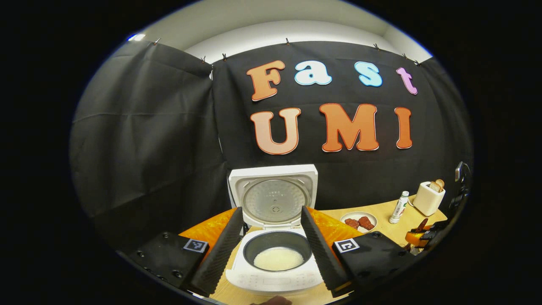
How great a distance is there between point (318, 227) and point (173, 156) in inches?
28.90

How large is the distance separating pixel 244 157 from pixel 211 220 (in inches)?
34.82

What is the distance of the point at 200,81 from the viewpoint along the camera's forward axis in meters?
0.83

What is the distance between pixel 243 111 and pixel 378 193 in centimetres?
108.9

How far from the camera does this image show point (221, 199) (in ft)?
3.12

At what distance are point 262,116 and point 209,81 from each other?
26.69 inches

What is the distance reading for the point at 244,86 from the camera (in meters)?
0.88

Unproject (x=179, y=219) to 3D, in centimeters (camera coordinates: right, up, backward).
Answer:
(-49.8, -40.3, -53.7)

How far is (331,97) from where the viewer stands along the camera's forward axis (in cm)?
65.3

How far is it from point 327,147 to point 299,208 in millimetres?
471

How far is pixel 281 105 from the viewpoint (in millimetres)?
786

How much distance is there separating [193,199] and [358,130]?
1049mm

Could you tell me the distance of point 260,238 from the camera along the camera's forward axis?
0.37 m

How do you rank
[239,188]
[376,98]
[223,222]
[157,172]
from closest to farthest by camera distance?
[223,222] < [239,188] < [157,172] < [376,98]

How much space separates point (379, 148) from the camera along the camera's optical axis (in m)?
0.57

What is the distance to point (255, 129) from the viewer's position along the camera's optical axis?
89.0 centimetres

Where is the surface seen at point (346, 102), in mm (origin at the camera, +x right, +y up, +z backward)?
(424, 335, -621)

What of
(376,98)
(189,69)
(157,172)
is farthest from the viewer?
(189,69)

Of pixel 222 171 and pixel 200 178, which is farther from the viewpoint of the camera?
pixel 222 171

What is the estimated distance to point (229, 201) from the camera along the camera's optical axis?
3.456 ft

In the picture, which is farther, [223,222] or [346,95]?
[346,95]

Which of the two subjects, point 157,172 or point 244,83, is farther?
point 244,83

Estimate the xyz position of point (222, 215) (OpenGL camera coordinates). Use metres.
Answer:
(-0.049, -0.071, -0.120)
